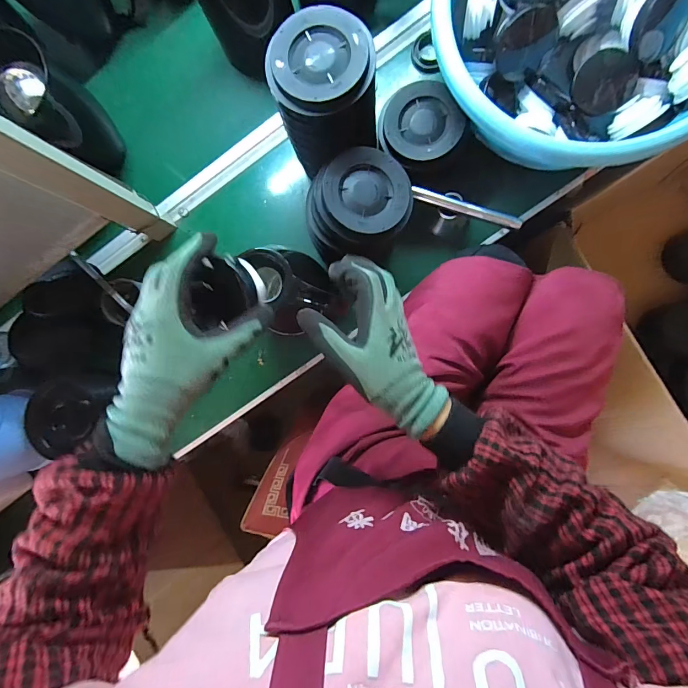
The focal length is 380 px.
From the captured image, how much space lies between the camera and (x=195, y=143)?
661mm

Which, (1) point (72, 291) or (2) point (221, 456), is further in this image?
(2) point (221, 456)

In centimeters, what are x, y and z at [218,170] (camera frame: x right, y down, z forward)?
(-20.6, -28.5, 63.0)

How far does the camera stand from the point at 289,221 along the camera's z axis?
2.102 feet

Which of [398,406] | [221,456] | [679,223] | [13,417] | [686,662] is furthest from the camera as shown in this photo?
[221,456]

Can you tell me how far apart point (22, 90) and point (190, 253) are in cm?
39.1

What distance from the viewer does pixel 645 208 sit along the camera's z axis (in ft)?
2.732

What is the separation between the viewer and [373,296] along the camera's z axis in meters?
0.350

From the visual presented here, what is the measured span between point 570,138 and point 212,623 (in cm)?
64.4

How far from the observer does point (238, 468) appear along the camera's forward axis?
1.263 m

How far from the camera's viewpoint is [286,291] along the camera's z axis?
447 millimetres

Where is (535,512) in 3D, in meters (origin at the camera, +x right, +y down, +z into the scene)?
(0.152, 0.134, 0.305)

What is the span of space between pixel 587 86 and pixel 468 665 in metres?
0.658

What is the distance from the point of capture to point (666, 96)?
0.471 m

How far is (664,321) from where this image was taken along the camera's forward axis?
0.856 m

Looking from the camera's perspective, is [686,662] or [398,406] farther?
[398,406]

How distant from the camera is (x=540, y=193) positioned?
1.814 feet

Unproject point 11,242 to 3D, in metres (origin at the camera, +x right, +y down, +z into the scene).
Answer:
(-0.450, -0.138, 0.520)

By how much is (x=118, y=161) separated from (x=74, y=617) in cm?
63.0

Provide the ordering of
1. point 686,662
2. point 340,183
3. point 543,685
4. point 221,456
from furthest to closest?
1. point 221,456
2. point 340,183
3. point 686,662
4. point 543,685

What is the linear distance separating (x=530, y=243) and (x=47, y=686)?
0.744 meters

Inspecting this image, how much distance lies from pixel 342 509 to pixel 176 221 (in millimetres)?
518

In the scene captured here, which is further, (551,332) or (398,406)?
(551,332)
